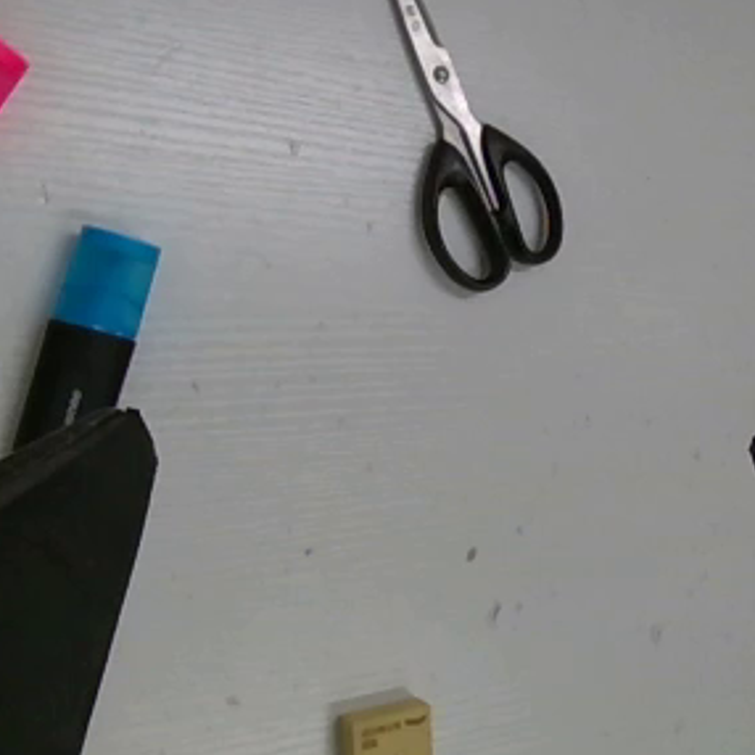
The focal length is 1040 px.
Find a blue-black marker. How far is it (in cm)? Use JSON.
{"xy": [85, 355], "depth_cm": 32.0}
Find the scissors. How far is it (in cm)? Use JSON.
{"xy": [468, 159], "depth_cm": 41.4}
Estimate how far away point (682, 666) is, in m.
0.473
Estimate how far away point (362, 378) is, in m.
0.389
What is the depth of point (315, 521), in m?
0.377
